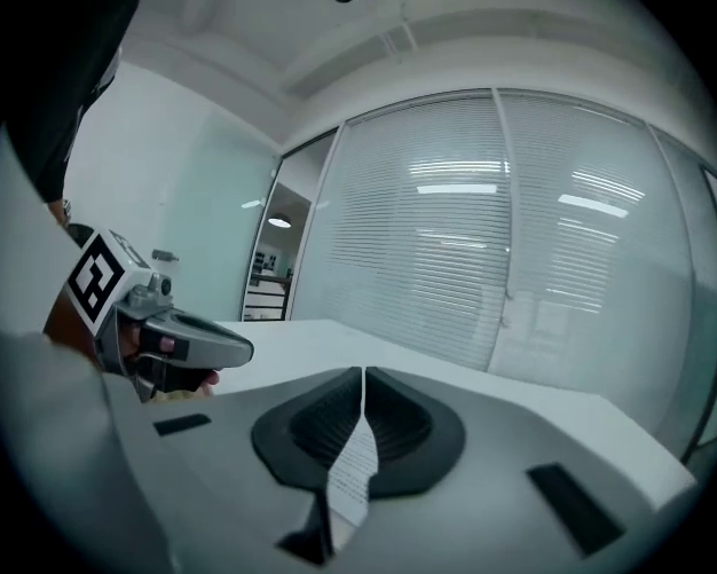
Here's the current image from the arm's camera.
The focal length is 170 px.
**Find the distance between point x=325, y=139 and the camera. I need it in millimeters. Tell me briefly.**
Point x=325, y=139 lies at roughly 1293 millimeters from the camera.

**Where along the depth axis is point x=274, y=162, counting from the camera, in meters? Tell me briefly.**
In this image, the depth of point x=274, y=162 is roughly 1.648 meters.

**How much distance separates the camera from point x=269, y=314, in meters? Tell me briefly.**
Point x=269, y=314 has a depth from the camera of 2.502 meters.

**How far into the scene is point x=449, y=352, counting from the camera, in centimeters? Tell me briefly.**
The camera sees point x=449, y=352 at a depth of 56.5 centimeters.

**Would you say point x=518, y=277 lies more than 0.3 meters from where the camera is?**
yes

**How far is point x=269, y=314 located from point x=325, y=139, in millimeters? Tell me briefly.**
Measured in 3D, the distance from point x=269, y=314 to point x=325, y=139 is 2412 millimeters.

